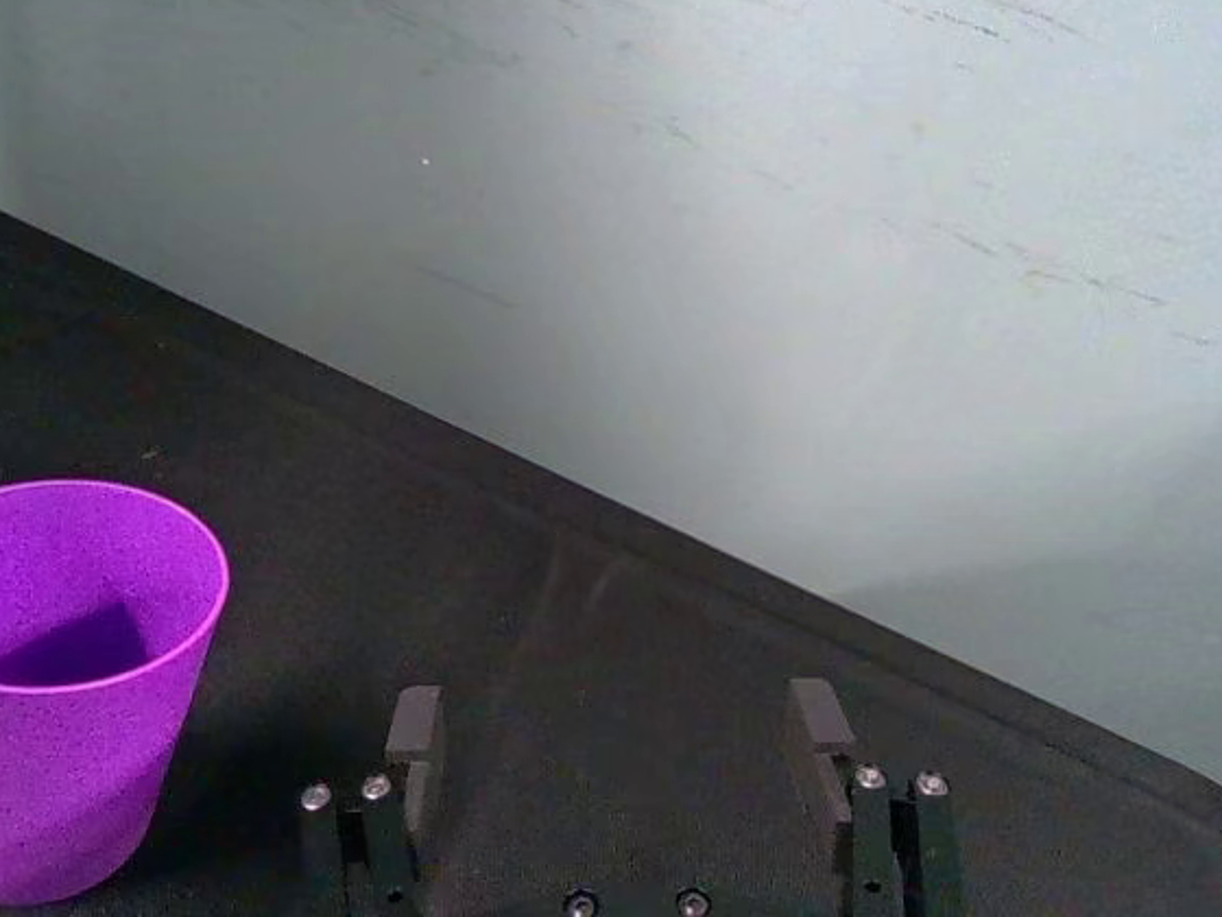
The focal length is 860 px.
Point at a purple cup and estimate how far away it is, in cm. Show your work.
Position in the image: (49, 610)
Edge pixels: (24, 486), (126, 859)
Span in pixels = √((126 − 24)² + (859 − 486)²) = 387 px
Physical span ≈ 9.7 cm
Distance from the camera = focal length × physical span / span in pixels = 860 × 9.7 / 387 = 21.6 cm
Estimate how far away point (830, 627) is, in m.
0.394
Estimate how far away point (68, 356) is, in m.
0.393
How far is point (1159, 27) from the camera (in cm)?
53.2
